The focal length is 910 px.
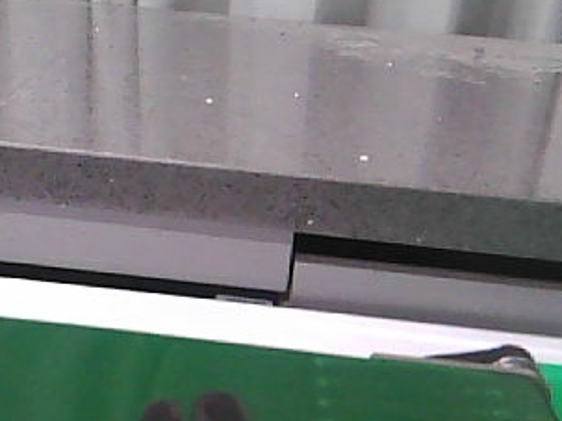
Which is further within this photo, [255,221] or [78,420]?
[255,221]

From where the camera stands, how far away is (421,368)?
42.2 cm

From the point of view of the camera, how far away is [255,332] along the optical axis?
585mm

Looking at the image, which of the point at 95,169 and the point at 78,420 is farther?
the point at 95,169

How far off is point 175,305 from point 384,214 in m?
0.15

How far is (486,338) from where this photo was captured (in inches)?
24.33

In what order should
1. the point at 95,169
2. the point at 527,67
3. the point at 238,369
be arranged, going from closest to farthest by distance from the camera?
1. the point at 238,369
2. the point at 95,169
3. the point at 527,67

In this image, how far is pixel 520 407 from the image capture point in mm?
401

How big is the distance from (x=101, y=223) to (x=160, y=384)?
24.5cm

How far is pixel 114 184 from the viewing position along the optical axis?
0.60m

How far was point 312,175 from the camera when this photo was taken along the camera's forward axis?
1.946 ft

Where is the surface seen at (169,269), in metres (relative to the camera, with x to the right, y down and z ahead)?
(-0.077, 0.041, 0.623)

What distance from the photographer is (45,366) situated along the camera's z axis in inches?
15.34

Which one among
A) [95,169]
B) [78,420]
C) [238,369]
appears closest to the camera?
[78,420]

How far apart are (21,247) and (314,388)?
0.993 feet

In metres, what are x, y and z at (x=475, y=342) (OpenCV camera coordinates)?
(0.127, 0.086, 0.610)

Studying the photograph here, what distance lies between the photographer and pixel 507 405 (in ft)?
1.31

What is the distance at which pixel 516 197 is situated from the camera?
594 millimetres

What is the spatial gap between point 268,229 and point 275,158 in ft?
0.16

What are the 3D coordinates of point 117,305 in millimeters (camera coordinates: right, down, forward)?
(-109, 63, 598)

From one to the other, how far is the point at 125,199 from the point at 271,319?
0.415 feet

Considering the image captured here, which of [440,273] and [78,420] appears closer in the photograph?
[78,420]

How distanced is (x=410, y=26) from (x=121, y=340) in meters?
0.79
